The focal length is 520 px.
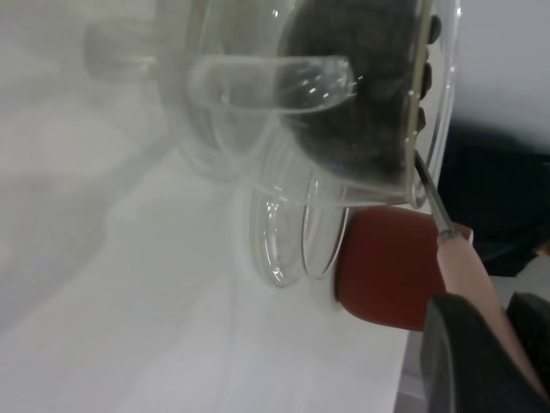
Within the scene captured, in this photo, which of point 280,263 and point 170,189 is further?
point 280,263

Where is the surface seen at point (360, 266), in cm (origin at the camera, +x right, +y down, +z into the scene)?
(5.8, 3.9, 38.4)

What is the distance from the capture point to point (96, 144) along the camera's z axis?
0.522 ft

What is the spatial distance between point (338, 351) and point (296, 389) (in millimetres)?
91

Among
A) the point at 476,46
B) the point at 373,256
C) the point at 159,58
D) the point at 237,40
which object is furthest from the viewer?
the point at 476,46

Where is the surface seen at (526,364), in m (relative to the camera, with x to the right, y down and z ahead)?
(0.045, 0.028, 0.098)

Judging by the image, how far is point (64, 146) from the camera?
14.8 centimetres

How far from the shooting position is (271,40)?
0.757ft

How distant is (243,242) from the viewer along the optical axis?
0.261 meters

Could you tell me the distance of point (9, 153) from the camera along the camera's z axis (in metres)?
0.132

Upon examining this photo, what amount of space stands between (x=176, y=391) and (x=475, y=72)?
794 millimetres

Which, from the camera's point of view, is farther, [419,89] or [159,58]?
[159,58]

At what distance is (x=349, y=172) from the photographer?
17.7cm

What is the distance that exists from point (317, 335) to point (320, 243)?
84 millimetres

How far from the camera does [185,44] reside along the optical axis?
7.41 inches

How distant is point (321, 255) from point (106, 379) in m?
0.214

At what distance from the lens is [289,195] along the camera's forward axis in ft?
0.986
